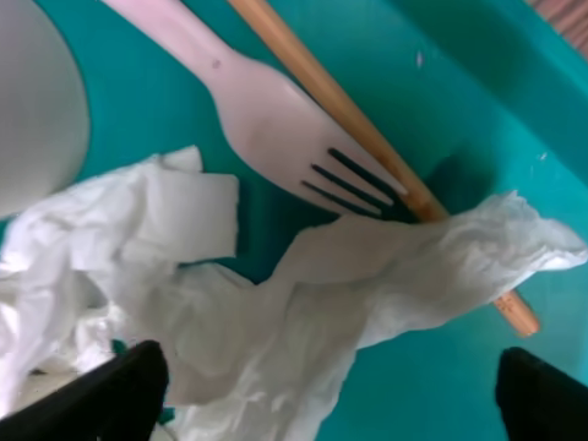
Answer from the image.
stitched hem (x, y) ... no stitched hem in this image
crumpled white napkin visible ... yes
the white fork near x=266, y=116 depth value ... 9.9 cm
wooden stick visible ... yes
